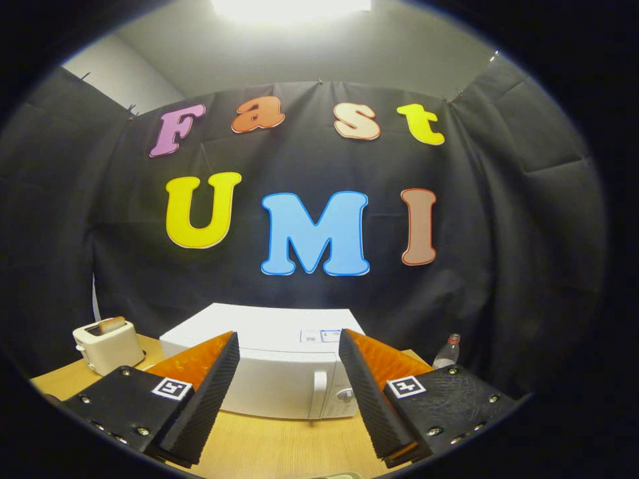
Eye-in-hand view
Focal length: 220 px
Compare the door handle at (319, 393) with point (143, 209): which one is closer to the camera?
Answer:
the door handle at (319, 393)
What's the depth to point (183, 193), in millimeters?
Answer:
about 663 mm
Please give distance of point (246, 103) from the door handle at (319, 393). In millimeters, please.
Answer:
about 1136 mm
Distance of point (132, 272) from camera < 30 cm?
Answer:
no
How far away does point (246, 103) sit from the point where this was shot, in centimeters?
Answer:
about 73.9 cm
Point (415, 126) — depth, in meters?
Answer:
about 0.745 m
